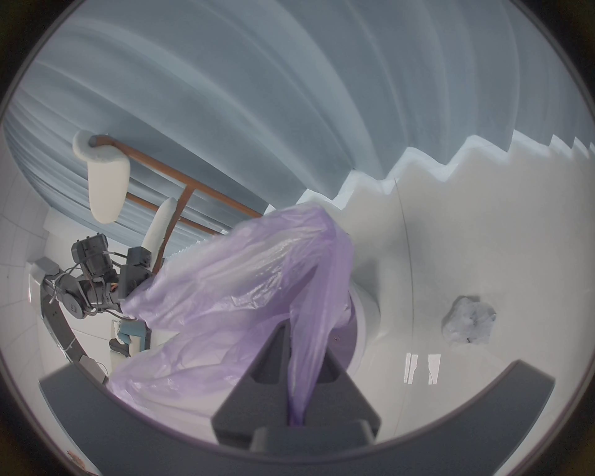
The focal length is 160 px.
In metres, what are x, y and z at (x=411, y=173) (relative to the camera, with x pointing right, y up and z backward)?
(0.330, 0.185, -0.376)

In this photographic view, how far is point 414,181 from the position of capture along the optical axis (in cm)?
36.7

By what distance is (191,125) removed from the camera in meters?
0.319

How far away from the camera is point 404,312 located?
303mm

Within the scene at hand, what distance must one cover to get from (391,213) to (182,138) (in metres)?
0.596

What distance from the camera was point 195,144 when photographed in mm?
353

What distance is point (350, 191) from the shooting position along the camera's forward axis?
50.2 centimetres

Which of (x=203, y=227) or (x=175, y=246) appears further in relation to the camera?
(x=175, y=246)

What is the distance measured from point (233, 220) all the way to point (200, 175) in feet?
1.122

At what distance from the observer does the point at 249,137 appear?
407mm

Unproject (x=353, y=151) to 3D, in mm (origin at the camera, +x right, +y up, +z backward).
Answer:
(156, 236, -389)

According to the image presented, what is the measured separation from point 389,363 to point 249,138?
2.253ft

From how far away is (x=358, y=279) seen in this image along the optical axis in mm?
404

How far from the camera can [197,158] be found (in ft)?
1.491

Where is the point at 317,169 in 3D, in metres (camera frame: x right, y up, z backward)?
(0.059, 0.189, -0.415)

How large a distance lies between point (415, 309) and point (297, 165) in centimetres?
45.3

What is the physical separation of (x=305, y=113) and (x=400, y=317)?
521mm

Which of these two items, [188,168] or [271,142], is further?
[188,168]

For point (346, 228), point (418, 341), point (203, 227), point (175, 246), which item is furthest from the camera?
point (175, 246)

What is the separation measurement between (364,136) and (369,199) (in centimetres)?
19.8

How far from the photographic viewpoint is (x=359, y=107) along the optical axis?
0.238 metres

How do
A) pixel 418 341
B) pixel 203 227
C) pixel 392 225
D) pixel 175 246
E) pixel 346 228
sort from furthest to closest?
pixel 175 246 > pixel 203 227 > pixel 346 228 > pixel 392 225 > pixel 418 341
